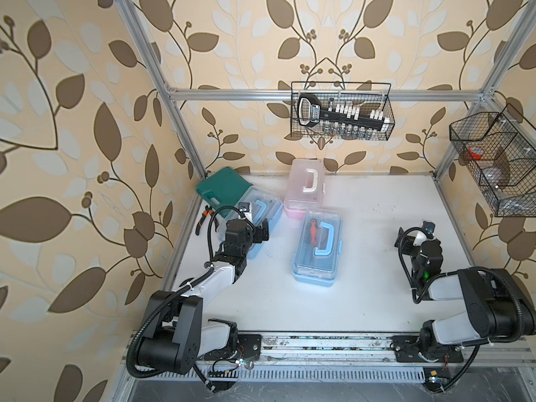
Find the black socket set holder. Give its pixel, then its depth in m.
(335, 119), 0.872 m
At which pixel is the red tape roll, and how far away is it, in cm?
(474, 153), 82.3 cm
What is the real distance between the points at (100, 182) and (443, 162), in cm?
132.5
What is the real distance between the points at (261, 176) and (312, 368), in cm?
83.0
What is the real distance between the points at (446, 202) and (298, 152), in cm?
74.2
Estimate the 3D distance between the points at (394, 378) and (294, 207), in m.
0.64
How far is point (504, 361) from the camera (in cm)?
74.4
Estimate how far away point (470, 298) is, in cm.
48.9
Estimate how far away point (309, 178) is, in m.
1.05
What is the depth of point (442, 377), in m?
0.71
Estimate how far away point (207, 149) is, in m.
1.16
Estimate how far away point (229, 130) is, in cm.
108.3
